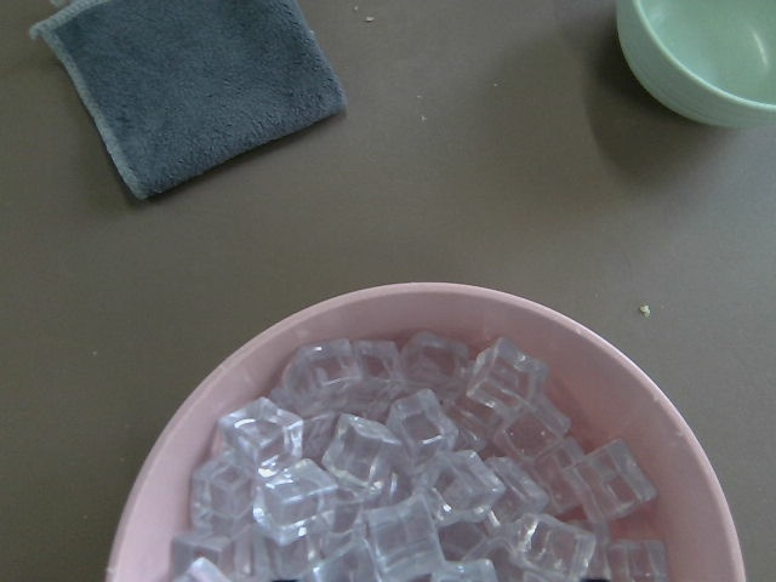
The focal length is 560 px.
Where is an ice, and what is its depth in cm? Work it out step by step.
Pixel: (608, 479)
Edge pixels: (580, 501), (637, 466)
Size in the image = √((637 - 580)² + (501 - 466)²) = 67 px
True size ≈ 2.7 cm
Distance from the camera = focal length × true size / size in the image = 560 × 2.7 / 67 = 22.6 cm
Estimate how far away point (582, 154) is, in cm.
31.3
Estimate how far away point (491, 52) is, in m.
0.32
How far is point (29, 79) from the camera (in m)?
0.30
